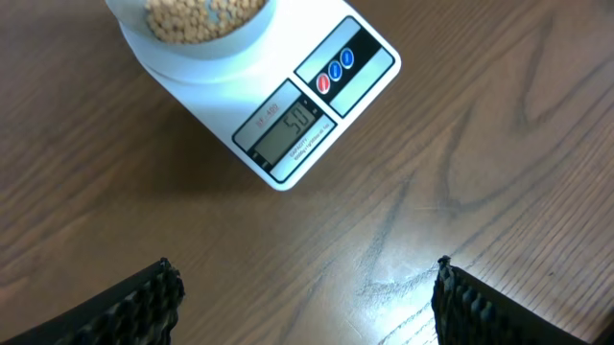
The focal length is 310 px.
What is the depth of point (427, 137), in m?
0.267
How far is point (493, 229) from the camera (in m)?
0.259
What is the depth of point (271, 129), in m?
0.249
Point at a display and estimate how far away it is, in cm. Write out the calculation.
Pixel: (297, 120)
Endpoints: (263, 157), (307, 109)
Size in pixels = √((307 − 263)² + (157 − 109)²) = 65 px
True size ≈ 5.2 cm
Distance = focal length × true size ÷ size in pixels = 310 × 5.2 ÷ 65 = 24.8 cm
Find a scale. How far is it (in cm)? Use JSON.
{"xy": [278, 95], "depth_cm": 25.0}
